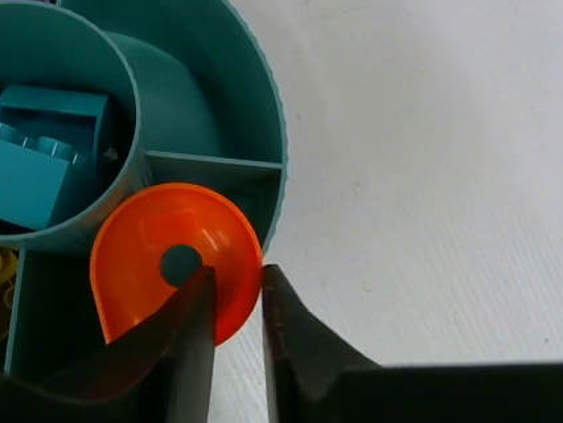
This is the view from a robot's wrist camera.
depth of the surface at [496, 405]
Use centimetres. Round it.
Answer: 3
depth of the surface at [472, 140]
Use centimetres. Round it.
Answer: 29
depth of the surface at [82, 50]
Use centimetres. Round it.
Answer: 14
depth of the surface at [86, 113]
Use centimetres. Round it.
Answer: 16
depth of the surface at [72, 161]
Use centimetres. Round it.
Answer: 13
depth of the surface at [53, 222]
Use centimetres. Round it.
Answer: 13
